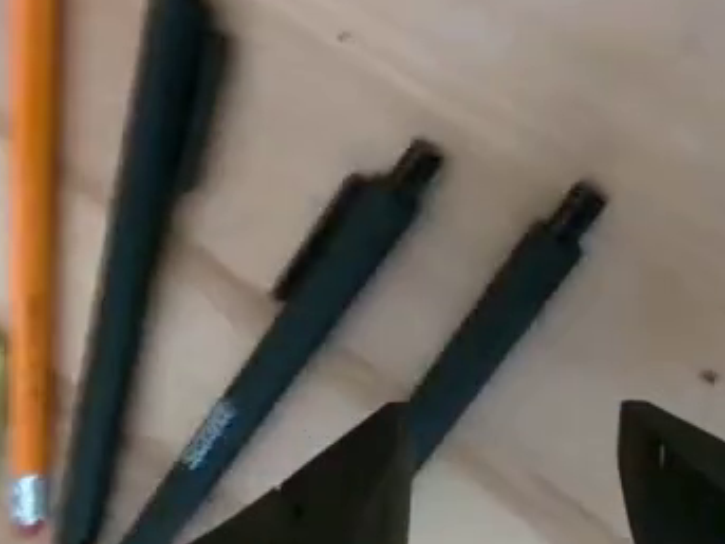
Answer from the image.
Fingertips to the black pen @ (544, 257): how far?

about 2.8 centimetres

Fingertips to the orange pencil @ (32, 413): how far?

about 11.1 centimetres

